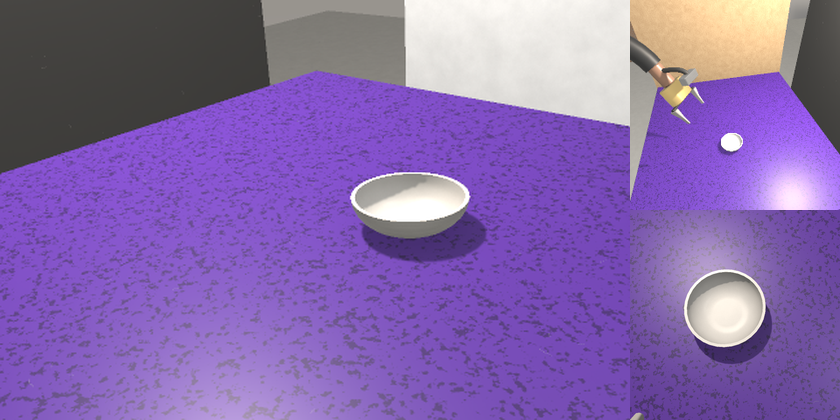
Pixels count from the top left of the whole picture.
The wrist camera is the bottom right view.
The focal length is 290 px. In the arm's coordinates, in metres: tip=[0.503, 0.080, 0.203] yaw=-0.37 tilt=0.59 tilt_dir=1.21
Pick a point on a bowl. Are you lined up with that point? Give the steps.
Bowl: at (724, 308)
Where the gripper would land: (763, 407)
Gap right in the image ≈ -0.041 m
Gap up in the image ≈ 0.109 m
Image right, in the arm's axes = (cos(yaw), sin(yaw)) = (cos(-0.37), sin(-0.37)) = (0.932, -0.362)
Image up, in the arm's axes = (-sin(yaw), cos(yaw)) = (0.362, 0.932)
Move = gap right × image right + gap up × image up = -0.041 × (0.932, -0.362) + 0.109 × (0.362, 0.932) = (0.001, 0.116) m
New position = tip + move = (0.503, 0.080) + (0.001, 0.116) = (0.504, 0.196) m
Distance to move = √(0.001² + 0.116²) = 0.116 m
Lined up (within 0.02 m)? 0.116 ≥ 0.02, so no
